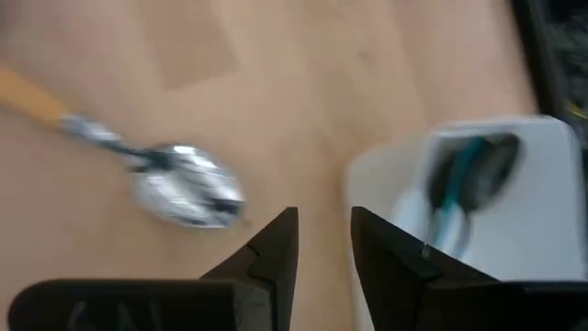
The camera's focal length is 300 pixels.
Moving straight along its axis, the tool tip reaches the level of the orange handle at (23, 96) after 4.2 cm.
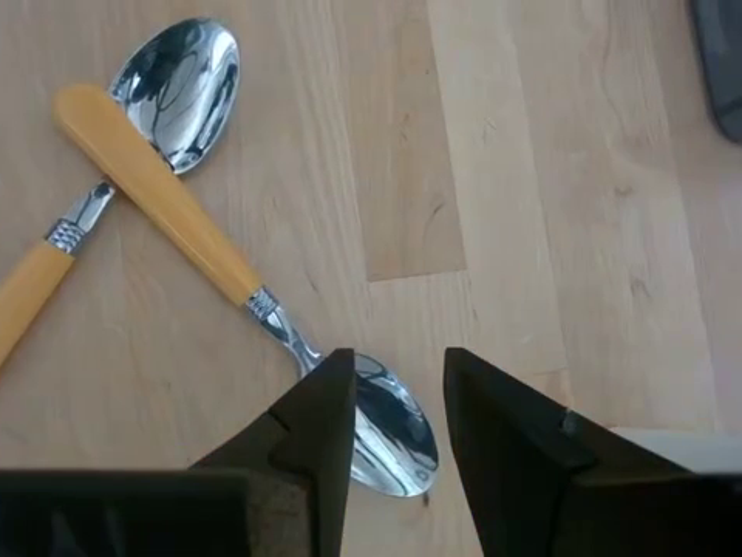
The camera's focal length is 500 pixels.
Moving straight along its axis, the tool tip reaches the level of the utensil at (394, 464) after 4.8 cm.
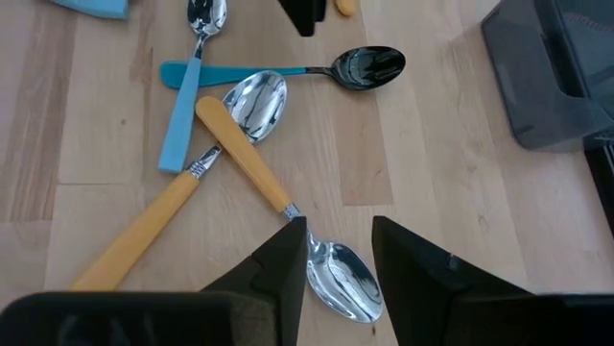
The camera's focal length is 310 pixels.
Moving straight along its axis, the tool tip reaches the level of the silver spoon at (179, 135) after 10.3 cm.
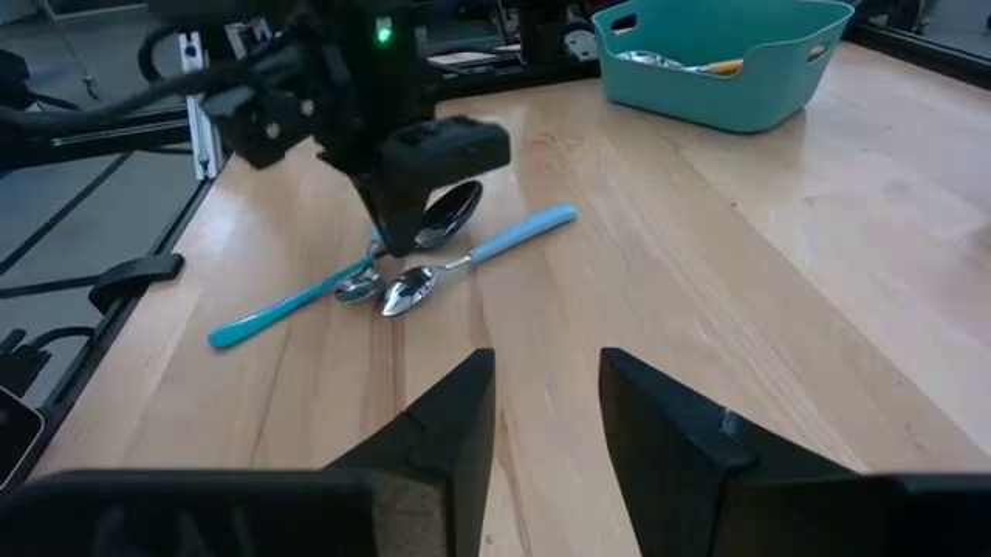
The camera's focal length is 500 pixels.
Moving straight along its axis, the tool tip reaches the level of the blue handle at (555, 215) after 24.9 cm.
